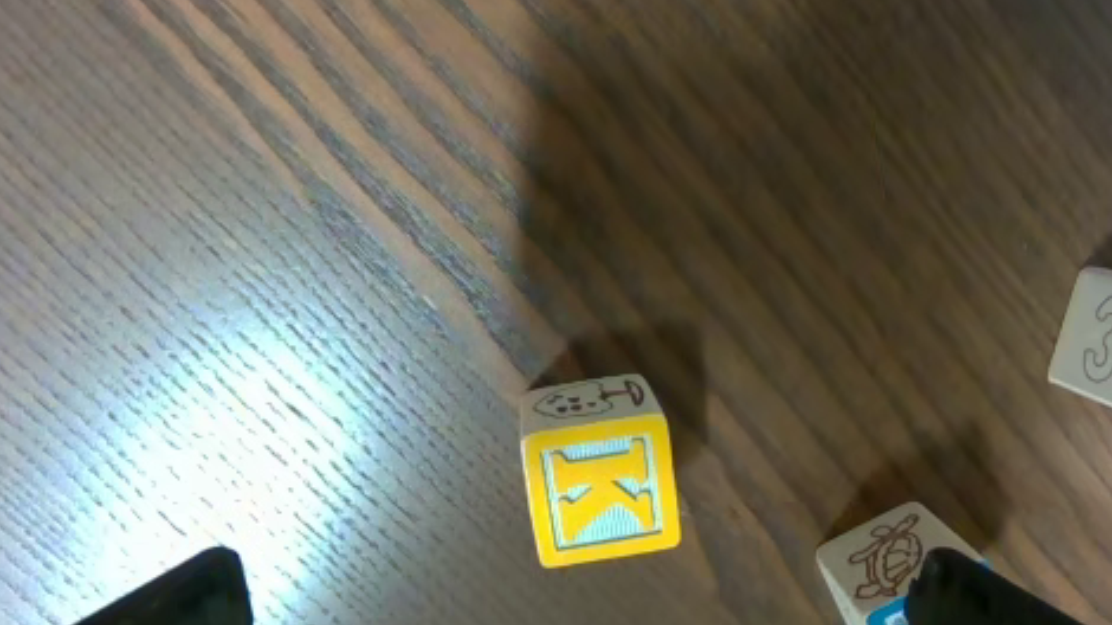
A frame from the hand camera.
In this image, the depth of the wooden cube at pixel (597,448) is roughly 15.4 centimeters.
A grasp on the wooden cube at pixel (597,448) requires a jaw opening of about 2.9 centimeters.
